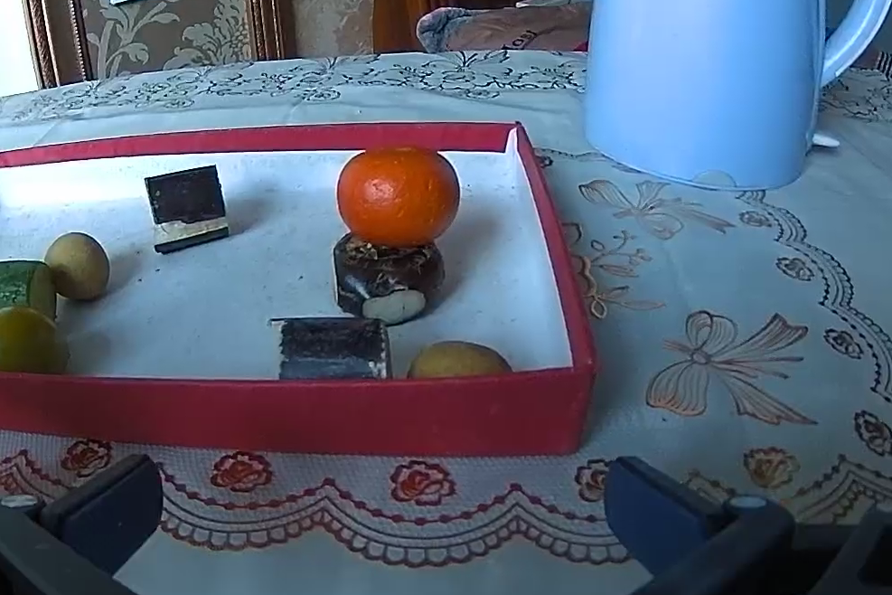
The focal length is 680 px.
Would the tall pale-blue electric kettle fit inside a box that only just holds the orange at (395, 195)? No
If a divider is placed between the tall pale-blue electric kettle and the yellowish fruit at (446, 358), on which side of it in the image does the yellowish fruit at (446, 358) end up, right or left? Left
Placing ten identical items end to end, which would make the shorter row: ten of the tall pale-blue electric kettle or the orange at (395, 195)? The orange
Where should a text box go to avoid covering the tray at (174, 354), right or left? Right
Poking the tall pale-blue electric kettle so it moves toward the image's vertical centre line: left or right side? Right
